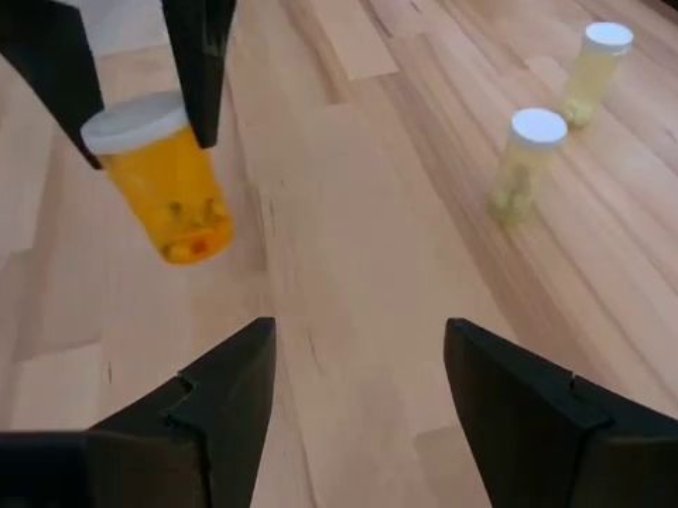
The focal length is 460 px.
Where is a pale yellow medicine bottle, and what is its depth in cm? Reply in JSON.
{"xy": [538, 133], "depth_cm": 22.0}
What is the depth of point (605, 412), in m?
0.06
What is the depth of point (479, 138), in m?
0.31
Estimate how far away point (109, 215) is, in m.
0.29
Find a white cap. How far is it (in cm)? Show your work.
Location: (139, 120)
Opposite edges: (83, 140), (184, 107)
Size in the image = √((184 − 83)² + (140 − 107)²) = 106 px
Physical size ≈ 4.0 cm
Distance = focal length × physical size ÷ size in the image = 460 × 4.0 ÷ 106 = 17.4 cm
